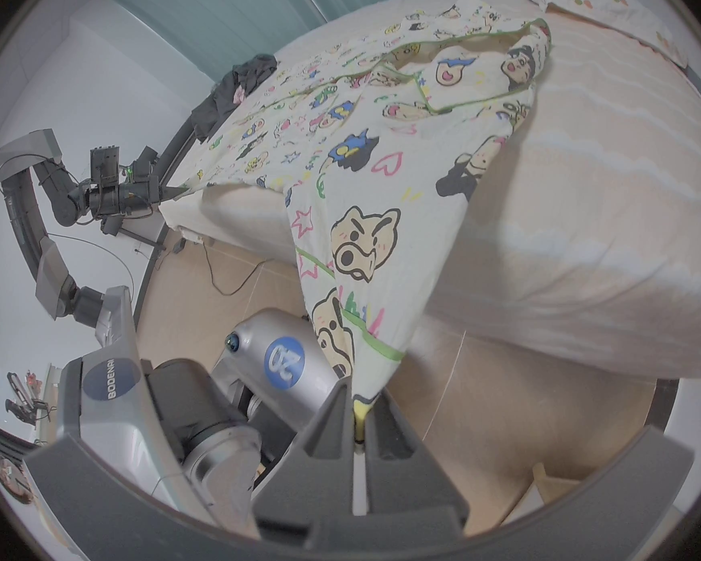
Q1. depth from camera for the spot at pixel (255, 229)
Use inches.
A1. About 12.1 in.

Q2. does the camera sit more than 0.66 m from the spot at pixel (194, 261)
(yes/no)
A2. Yes.

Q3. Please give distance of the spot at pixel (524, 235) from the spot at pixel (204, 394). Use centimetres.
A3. About 39.1 cm.

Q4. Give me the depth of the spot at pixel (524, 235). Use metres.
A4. About 0.101 m.

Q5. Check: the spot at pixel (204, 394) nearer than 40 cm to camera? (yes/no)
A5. Yes.

